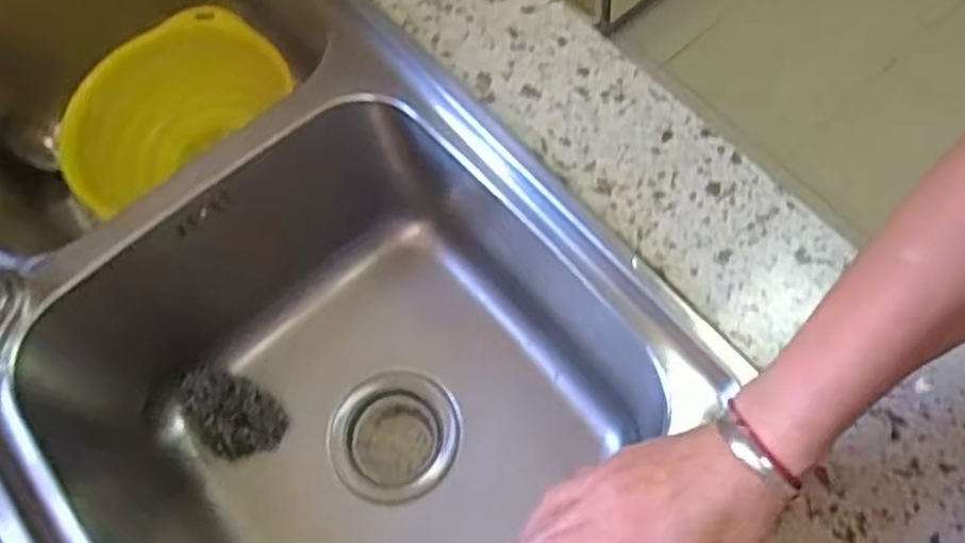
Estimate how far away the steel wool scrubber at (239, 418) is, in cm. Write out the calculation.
Edges: (189, 373), (274, 451)
True size ≈ 9.9 cm
Size in pixels = √((274 - 189)² + (451 - 373)²) = 115 px
Focal length ≈ 800 px
Depth = focal length · true size / size in pixels = 800 · 9.9 / 115 = 68.9 cm
